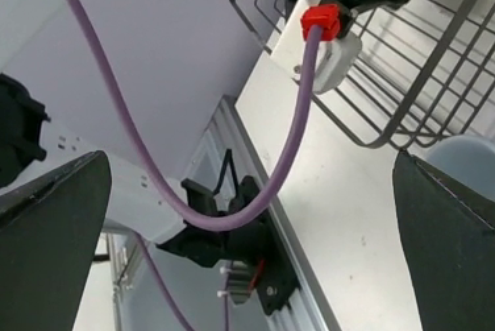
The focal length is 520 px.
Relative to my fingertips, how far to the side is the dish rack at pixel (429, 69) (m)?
0.120 meters to the right
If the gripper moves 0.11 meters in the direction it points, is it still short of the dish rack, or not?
yes
